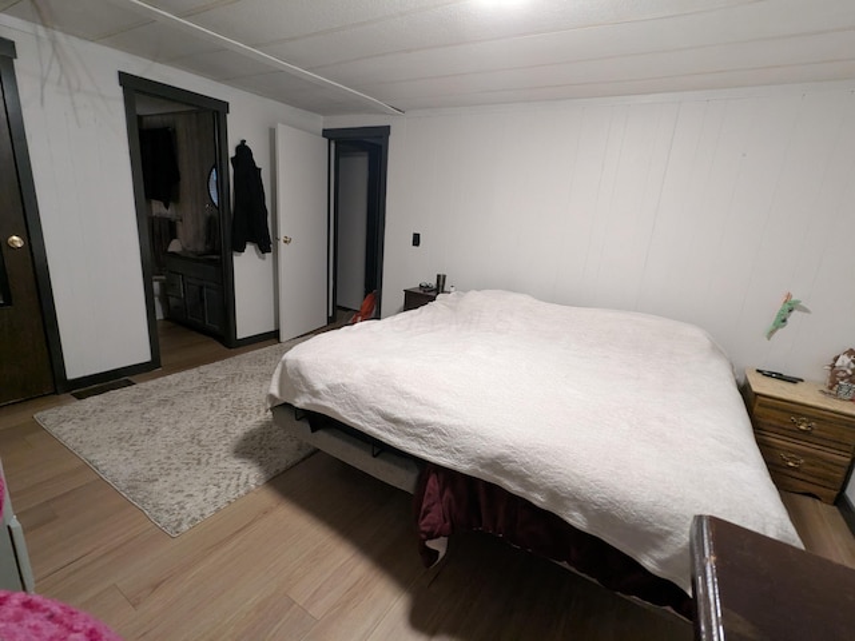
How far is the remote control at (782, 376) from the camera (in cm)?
226.7
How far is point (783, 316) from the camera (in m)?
2.27
